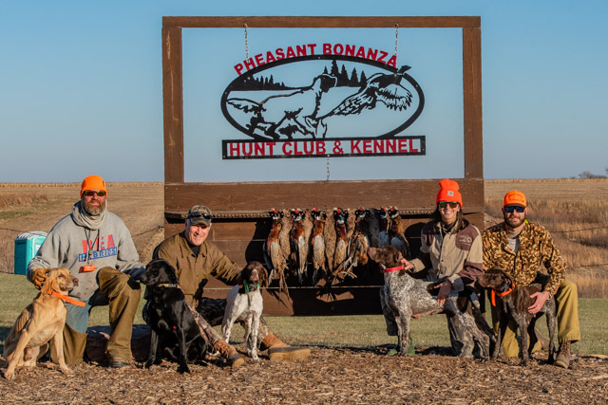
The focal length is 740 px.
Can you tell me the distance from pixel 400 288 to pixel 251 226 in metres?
2.54

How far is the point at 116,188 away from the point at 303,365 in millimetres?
67284

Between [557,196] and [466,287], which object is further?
[557,196]

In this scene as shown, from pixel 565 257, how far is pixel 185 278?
20.8 m

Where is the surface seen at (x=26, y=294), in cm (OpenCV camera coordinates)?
(-681, 226, 1809)

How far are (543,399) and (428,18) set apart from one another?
203 inches

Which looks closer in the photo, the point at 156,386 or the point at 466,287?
the point at 156,386

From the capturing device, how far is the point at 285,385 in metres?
6.47

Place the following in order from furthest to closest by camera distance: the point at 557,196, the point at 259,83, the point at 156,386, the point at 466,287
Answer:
the point at 557,196 → the point at 259,83 → the point at 466,287 → the point at 156,386

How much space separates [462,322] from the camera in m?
7.56

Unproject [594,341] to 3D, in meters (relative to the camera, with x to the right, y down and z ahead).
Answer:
(4.49, 2.16, 11.41)

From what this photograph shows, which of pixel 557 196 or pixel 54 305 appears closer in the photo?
pixel 54 305

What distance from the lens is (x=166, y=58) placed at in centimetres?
919

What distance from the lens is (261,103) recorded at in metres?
9.28

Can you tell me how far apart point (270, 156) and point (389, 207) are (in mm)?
1643

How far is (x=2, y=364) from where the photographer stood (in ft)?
24.3

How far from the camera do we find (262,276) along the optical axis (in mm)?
7293

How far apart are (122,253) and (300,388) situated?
2.68 meters

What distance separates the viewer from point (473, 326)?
7.54m

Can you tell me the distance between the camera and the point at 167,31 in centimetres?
919

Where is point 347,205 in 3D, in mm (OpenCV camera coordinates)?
(553, 36, 9438)

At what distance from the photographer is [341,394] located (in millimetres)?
6242

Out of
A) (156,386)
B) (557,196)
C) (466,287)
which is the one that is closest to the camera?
(156,386)
